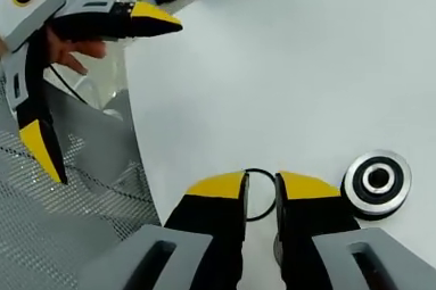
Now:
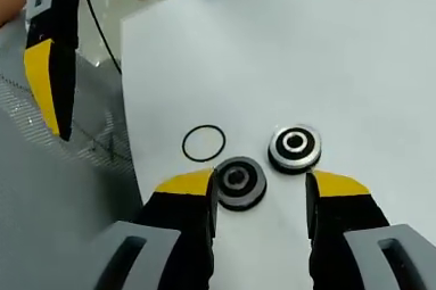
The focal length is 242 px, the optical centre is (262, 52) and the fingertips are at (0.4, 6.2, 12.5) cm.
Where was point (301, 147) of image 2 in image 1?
[387, 185]
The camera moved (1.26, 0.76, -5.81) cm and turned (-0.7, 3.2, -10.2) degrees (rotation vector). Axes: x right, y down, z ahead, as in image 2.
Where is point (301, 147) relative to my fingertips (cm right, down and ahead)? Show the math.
Same point in image 1: (387, 185)
Lens distortion: too large to triangulate
Depth by eye ≈ 17.6 cm
Right of the camera ≈ 3.0 cm
Down from the camera ≈ 7.4 cm
Offset = (right, down, depth) − fingertips = (3.0, 7.4, 17.6) − (0.4, 6.2, 12.5) = (2.6, 1.2, 5.1) cm
Is that point where the fingertips would close? no
